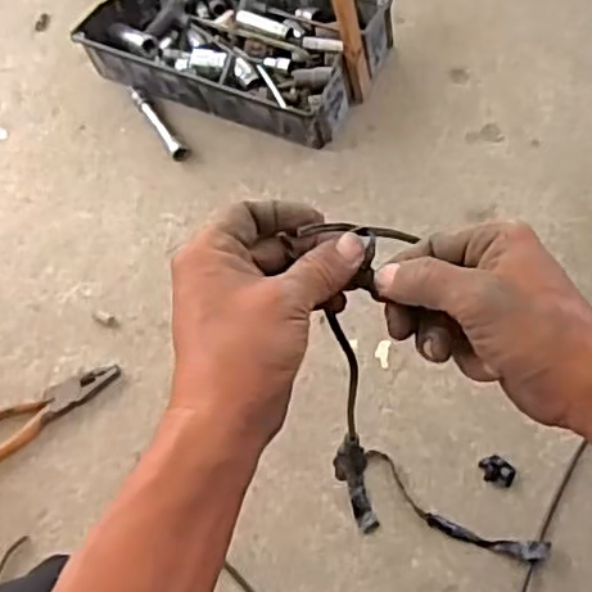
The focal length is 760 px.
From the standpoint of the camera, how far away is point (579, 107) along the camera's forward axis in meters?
0.86

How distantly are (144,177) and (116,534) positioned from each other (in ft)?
2.11

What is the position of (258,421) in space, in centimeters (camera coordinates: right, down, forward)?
(-1.4, 5.6, 36.5)

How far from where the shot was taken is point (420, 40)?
3.093ft

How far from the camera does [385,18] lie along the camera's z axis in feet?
2.94

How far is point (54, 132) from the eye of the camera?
3.198 ft

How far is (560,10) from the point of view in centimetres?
91.3

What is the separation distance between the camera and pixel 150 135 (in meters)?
0.94

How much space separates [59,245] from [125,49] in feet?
0.86

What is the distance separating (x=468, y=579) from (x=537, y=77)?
1.872 feet

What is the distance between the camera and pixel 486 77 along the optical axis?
89.8 cm

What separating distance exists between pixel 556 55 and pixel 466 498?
542 millimetres

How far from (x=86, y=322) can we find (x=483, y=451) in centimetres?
43.0

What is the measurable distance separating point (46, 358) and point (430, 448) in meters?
0.40

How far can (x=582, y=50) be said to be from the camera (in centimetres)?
88.3

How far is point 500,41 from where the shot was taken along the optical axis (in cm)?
91.6

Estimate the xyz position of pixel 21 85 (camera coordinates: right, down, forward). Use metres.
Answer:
(-0.344, -0.274, 1.017)

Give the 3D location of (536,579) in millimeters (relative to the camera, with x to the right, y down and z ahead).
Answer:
(211, 244, 667)
